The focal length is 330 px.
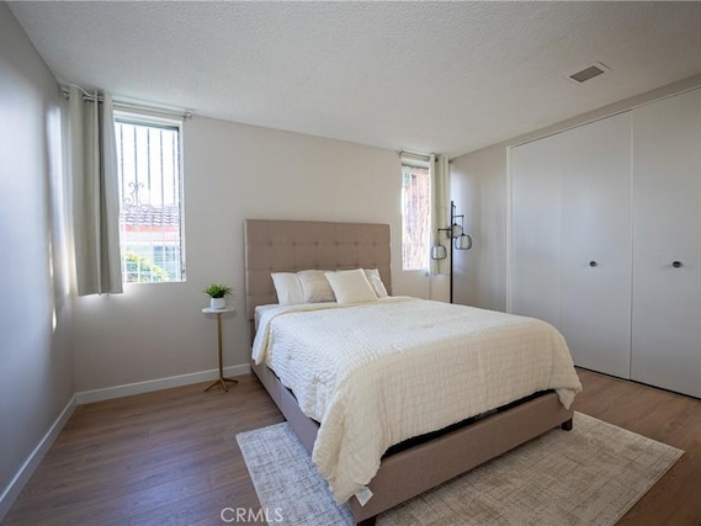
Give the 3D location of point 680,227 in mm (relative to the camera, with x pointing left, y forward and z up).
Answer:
(-2604, 2520, 281)

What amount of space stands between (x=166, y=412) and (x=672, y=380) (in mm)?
4019

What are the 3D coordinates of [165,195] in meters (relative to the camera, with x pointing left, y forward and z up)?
(1.66, 3.01, 0.61)

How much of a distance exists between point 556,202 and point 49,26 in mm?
4165

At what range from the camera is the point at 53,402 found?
87.0 inches

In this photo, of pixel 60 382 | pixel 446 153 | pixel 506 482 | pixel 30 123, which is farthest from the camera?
pixel 446 153

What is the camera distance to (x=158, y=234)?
2989 millimetres

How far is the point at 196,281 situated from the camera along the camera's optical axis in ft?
10.2

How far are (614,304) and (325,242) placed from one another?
2.81 m

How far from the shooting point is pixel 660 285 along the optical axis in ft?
8.66

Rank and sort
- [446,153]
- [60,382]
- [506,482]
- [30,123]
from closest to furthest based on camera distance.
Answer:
1. [506,482]
2. [30,123]
3. [60,382]
4. [446,153]

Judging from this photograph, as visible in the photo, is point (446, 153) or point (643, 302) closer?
point (643, 302)

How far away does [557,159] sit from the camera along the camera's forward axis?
3.34 m

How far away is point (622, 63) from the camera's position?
7.35 ft

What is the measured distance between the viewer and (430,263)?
4396 mm

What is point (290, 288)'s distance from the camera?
3.08m

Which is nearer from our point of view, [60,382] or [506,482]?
[506,482]

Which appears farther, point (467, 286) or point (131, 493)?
point (467, 286)

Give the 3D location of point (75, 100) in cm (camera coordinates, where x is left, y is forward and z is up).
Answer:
(204, 252, 121)

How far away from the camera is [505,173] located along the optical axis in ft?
12.6

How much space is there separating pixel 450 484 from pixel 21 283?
250 centimetres

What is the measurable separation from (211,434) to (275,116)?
2.67 meters

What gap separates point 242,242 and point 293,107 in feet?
4.41
